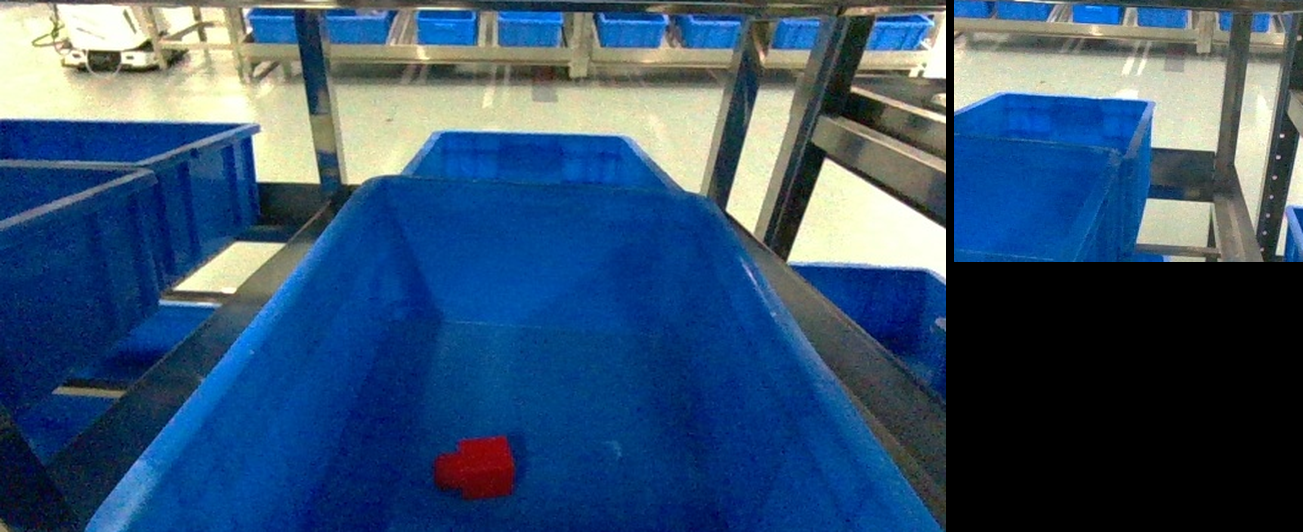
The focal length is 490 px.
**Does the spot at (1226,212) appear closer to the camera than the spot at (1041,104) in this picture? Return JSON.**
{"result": true}

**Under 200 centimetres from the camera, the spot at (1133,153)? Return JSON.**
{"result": true}

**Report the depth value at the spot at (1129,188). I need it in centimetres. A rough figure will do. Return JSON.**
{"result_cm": 64}

